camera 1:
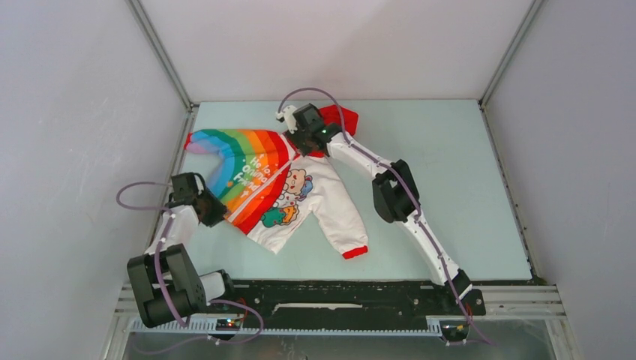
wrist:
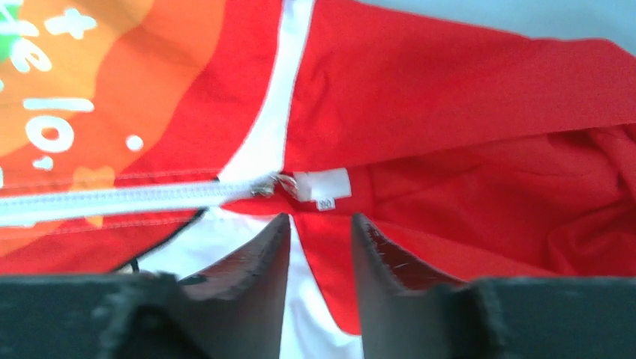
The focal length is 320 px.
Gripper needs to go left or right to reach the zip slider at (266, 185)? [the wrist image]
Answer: Left
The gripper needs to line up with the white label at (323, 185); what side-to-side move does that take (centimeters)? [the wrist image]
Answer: Right 0.2 cm
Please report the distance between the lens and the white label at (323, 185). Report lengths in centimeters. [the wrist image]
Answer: Approx. 17.6 cm
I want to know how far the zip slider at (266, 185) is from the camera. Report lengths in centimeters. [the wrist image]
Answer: Approx. 18.2 cm
